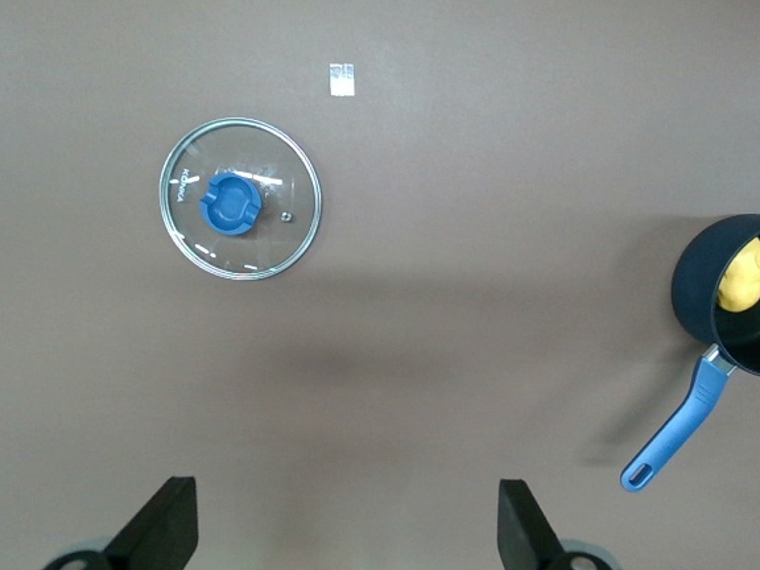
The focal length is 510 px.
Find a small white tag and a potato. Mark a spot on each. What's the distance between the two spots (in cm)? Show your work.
Small white tag: at (341, 78), depth ≈ 52.0 cm
Potato: at (744, 275), depth ≈ 54.4 cm
Gap in the image plane ≈ 47.5 cm
Depth gap = 54.4 - 52.0 = 2.4 cm
Total distance = √(gap in the image plane² + depth gap²) = √(47.5² + 2.4²) = 47.6 cm
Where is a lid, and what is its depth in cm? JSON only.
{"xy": [285, 222], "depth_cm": 55.3}
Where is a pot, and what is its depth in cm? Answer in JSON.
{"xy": [696, 289], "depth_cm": 54.2}
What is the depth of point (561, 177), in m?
0.551
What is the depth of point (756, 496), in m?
0.661
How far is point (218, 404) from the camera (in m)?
0.609
